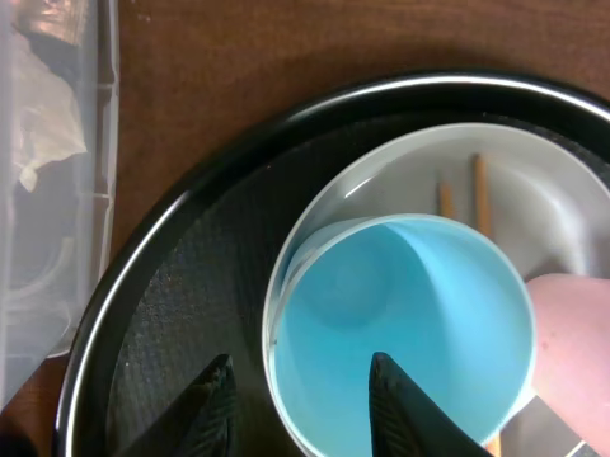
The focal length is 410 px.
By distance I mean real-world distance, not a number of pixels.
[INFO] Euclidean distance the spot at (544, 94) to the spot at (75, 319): 23.4 centimetres
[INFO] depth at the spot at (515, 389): 12.2 centimetres
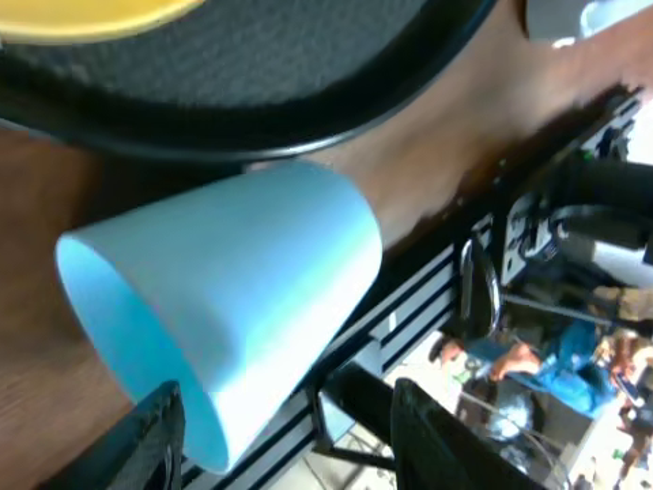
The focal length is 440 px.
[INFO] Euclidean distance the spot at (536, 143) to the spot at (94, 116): 34.7 centimetres
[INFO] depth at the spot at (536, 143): 37.0 centimetres
